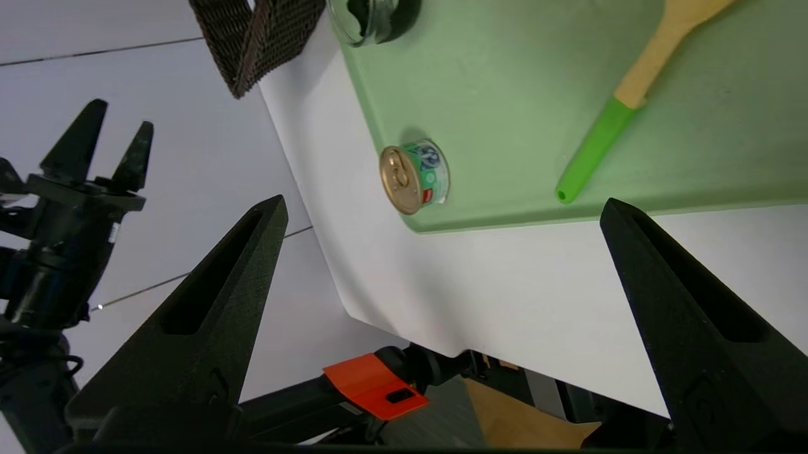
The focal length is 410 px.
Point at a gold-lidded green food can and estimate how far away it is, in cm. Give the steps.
Location: (413, 169)
Opposite edges: (408, 143), (422, 207)
Span in pixels = √((422 - 408)² + (207 - 143)²) = 66 px
Physical span ≈ 5.8 cm
Depth = focal length × physical span / span in pixels = 410 × 5.8 / 66 = 36.0 cm
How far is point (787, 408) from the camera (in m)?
0.060
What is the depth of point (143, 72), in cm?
71.9
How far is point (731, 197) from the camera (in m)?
0.187
